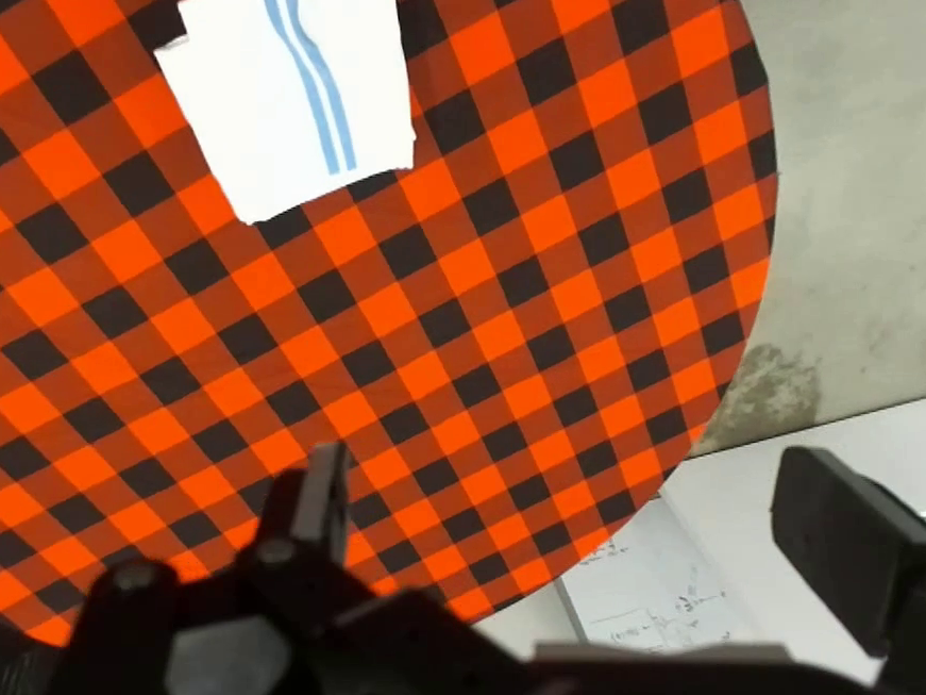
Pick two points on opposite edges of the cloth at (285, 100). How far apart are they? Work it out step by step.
Real span ≈ 16.6 cm
Opposite edges: (185, 117), (407, 81)
Span in pixels = √((407 - 185)² + (117 - 81)²) = 225 px
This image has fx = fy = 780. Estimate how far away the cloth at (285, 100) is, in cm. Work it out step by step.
Distance from the camera = focal length × real span / span in pixels = 780 × 16.6 / 225 = 57.5 cm
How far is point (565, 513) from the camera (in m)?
0.892
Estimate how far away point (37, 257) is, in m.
0.626
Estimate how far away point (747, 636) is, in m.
1.621
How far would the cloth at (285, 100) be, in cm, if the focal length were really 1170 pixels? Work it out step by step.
Distance from the camera = focal length × real span / span in pixels = 1170 × 16.6 / 225 = 86.3 cm
